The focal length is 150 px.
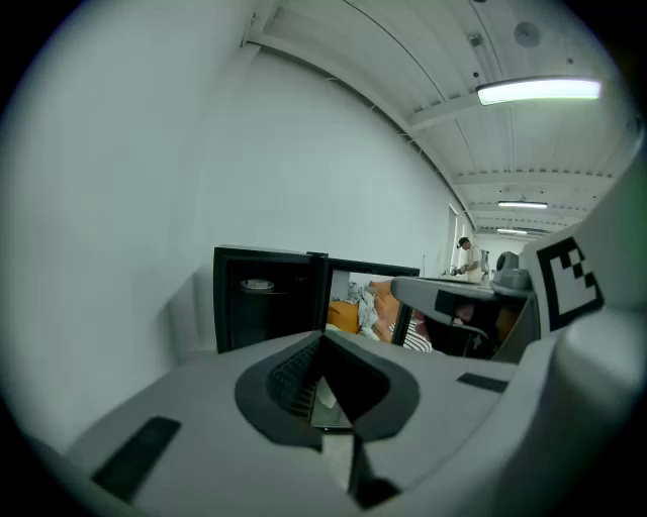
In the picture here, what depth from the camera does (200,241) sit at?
27.92 inches

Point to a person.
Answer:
[473, 260]

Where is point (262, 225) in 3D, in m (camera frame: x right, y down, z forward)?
(-0.380, -0.204, 0.899)

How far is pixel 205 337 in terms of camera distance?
75.5 centimetres

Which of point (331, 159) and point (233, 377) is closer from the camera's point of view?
point (233, 377)

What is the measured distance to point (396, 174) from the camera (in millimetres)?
1593

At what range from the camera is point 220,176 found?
72.1 cm

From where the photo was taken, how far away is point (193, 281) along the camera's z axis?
705mm

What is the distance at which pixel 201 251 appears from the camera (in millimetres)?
719

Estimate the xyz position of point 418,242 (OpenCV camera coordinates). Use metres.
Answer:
(1.363, -0.226, 1.994)

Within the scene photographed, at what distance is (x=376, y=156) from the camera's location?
4.543 ft

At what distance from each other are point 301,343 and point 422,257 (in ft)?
8.408

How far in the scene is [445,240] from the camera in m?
2.744

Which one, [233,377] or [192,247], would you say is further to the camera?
[192,247]

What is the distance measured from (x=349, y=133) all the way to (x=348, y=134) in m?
0.022

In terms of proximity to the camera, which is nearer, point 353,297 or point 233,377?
point 233,377

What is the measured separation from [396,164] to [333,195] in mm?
1129

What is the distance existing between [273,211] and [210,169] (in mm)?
457
